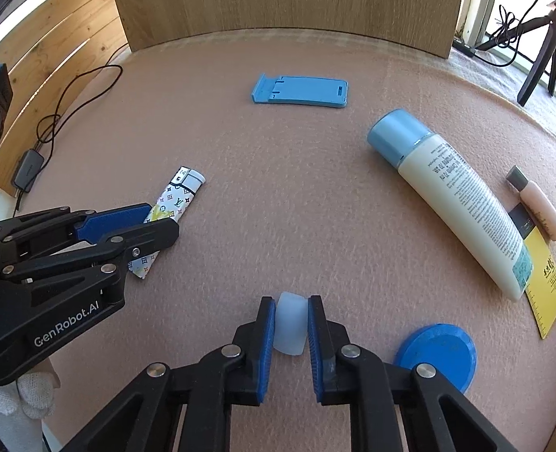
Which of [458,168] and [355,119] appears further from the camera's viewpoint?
[355,119]

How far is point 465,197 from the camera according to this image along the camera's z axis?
0.346 ft

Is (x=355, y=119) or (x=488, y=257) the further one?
(x=355, y=119)

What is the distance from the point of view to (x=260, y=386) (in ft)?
0.211

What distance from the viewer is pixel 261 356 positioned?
7.4 cm

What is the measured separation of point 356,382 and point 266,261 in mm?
87

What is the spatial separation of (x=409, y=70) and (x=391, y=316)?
0.764 ft

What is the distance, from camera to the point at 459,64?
193 mm

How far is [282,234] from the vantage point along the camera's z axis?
5.62 inches

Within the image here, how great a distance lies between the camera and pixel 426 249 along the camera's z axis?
0.125m

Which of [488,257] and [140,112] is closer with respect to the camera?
[488,257]

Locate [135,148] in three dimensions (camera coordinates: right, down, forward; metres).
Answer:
(-0.137, -0.076, 0.200)

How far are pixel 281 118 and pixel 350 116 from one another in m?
0.053

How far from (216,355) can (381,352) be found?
8.7 cm

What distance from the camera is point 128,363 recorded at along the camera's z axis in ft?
0.413

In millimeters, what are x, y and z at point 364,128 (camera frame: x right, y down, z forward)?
(63, -73, 164)

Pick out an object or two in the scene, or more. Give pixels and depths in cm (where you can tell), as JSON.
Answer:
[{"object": "blue round lid", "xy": [438, 355], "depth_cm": 9.1}, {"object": "blue phone stand", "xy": [299, 91], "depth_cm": 18.3}, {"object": "small translucent white cap", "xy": [289, 327], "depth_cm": 11.5}, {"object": "small peach tube", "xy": [538, 205]}, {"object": "yellow card", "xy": [544, 283]}]

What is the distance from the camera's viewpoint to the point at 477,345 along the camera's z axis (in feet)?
0.316
